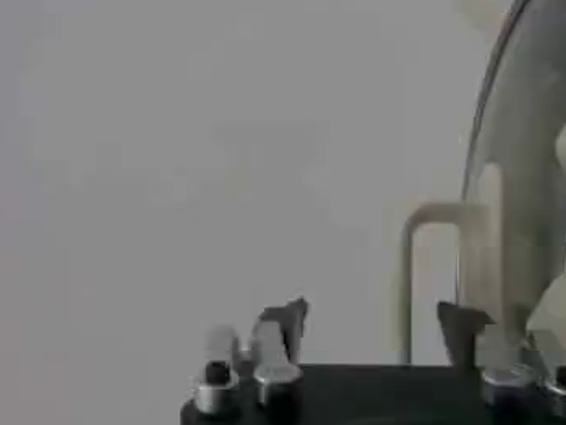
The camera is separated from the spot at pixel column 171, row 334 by 50.5 cm.
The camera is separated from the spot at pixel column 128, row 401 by 49.5 cm.
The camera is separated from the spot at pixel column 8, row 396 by 50.6 cm.
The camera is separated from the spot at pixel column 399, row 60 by 55.8 cm.
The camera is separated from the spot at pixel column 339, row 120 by 54.3 cm.
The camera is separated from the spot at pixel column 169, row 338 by 50.4 cm.
